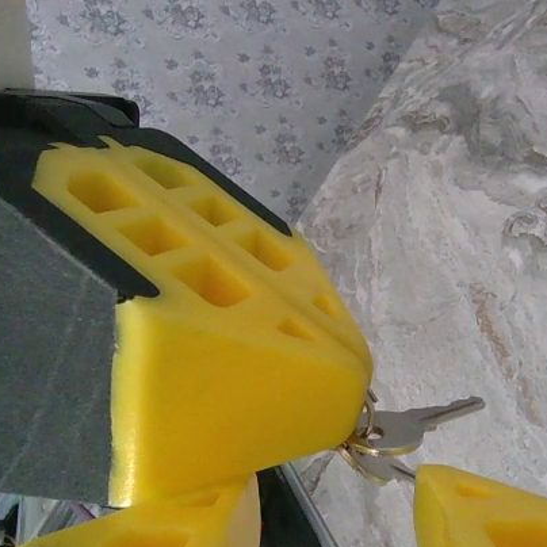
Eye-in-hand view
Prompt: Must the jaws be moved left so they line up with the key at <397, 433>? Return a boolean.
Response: false

